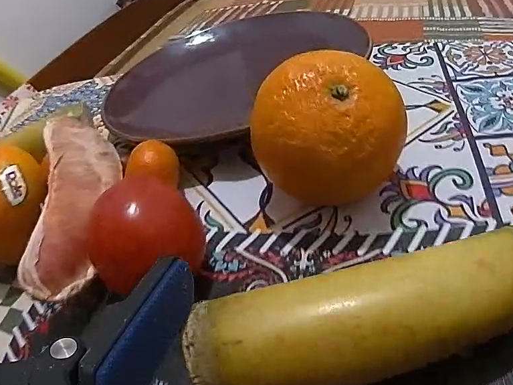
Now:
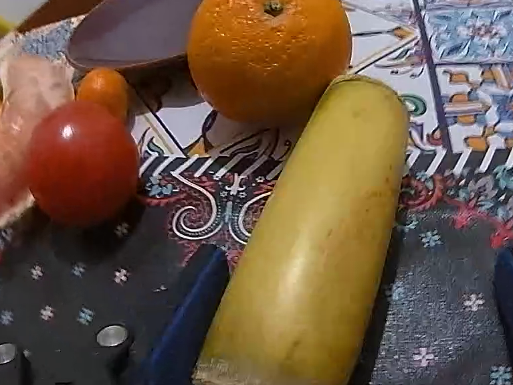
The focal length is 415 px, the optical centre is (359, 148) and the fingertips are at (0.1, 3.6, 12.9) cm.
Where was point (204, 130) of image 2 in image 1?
[262, 205]
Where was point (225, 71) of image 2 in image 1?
[296, 154]
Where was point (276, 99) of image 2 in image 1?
[341, 180]
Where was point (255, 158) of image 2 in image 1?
[318, 233]
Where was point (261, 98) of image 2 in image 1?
[328, 179]
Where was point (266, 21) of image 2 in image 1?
[334, 105]
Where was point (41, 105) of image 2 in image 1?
[90, 174]
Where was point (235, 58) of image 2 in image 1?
[306, 141]
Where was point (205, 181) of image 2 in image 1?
[272, 257]
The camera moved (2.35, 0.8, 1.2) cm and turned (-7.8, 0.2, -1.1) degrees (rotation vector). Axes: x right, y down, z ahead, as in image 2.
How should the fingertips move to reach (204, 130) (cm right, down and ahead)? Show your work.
Match in image 1: (262, 205)
Lens distortion: too large to triangulate
Estimated depth ≈ 17.7 cm
Right of the camera ≈ -7.0 cm
Down from the camera ≈ -0.8 cm
From the fingertips = (right, down, depth) - fingertips = (-7.0, -0.8, 17.7) - (0.1, 3.6, 12.9) = (-7.1, -4.4, 4.8) cm
Is that point where the fingertips would close? no
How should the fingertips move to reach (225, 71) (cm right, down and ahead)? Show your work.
Match in image 1: (296, 154)
Lens distortion: too large to triangulate
Estimated depth ≈ 14.0 cm
Right of the camera ≈ -4.7 cm
Down from the camera ≈ -2.7 cm
From the fingertips = (right, down, depth) - fingertips = (-4.7, -2.7, 14.0) - (0.1, 3.6, 12.9) = (-4.8, -6.3, 1.1) cm
Is that point where the fingertips would close? no
